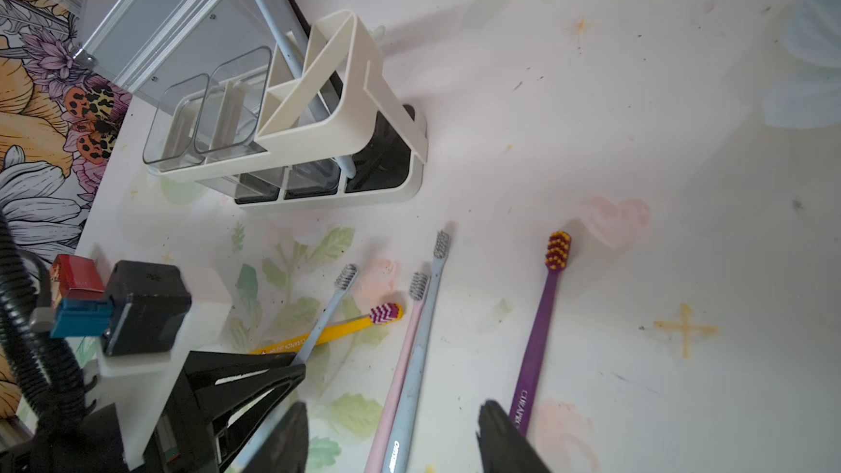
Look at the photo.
approach-axis distance from fingertips to the grey-blue brush at pixel (279, 42): 20.0 cm
the grey-blue brush at pixel (279, 42) left-right offset from the fingertips: 8.3 cm to the left
required vertical end effector shift to the grey-blue brush at pixel (279, 42), wrist frame: 9.6 cm up
